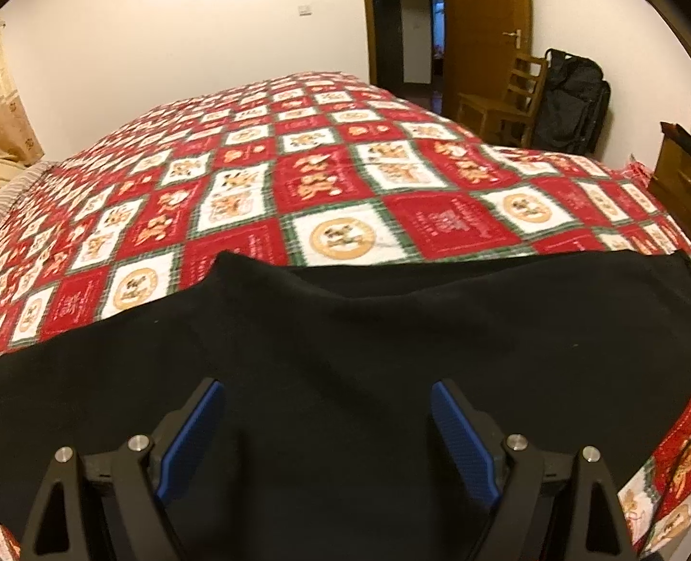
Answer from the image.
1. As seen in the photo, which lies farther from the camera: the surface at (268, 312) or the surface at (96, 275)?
the surface at (96, 275)
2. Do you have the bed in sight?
yes
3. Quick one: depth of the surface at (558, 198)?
26.1 centimeters
